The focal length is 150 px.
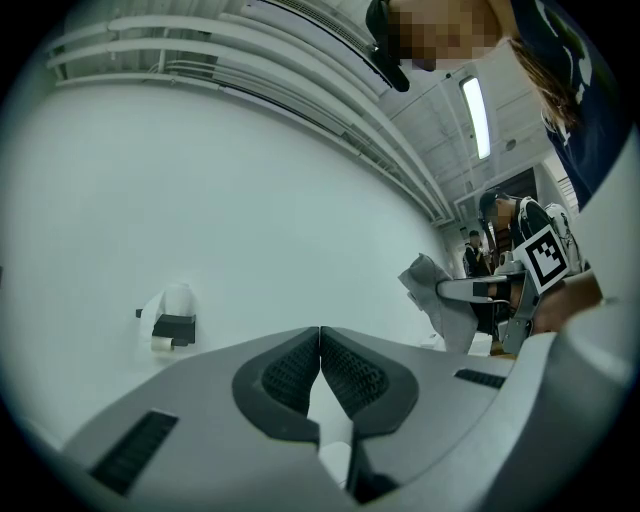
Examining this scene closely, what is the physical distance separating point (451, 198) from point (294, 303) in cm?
368.9

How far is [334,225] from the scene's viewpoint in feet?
3.235

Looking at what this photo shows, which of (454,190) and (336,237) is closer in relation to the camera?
(336,237)

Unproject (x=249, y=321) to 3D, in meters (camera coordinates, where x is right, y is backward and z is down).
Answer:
(-0.286, -0.547, 0.274)

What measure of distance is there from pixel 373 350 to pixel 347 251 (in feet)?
3.034

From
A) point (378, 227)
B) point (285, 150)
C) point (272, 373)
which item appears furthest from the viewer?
point (378, 227)

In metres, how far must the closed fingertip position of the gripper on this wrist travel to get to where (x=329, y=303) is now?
0.704

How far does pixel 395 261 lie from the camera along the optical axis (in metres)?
1.316

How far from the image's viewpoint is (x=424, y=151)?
1.653 m

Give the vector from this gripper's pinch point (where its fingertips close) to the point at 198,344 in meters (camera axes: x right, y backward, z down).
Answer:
(-0.454, -0.304, 0.280)

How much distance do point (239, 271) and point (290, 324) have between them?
1.053 feet

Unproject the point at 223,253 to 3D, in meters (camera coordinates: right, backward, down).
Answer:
(-0.402, -0.565, 0.000)

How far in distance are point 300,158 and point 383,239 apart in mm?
971

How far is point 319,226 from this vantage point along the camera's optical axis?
91.0 centimetres

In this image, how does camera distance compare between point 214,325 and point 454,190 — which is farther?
point 454,190

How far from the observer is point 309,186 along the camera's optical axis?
0.970m

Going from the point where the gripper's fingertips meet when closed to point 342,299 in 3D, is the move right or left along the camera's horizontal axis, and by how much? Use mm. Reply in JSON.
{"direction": "right", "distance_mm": 116}

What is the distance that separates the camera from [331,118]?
3.560ft

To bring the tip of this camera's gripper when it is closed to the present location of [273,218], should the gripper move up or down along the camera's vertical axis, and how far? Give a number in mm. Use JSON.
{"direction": "up", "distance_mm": 234}

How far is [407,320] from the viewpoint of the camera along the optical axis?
45.09 inches

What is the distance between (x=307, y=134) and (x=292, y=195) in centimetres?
81.2

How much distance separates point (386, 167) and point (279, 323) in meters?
2.058

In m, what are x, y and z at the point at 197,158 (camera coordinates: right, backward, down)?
(-0.641, -0.580, -0.496)

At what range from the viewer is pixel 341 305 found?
818 millimetres

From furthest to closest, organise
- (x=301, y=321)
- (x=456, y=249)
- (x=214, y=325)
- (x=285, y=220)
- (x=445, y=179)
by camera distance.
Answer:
1. (x=456, y=249)
2. (x=445, y=179)
3. (x=285, y=220)
4. (x=301, y=321)
5. (x=214, y=325)

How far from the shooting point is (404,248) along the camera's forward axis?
1527mm

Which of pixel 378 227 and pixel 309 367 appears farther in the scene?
pixel 378 227
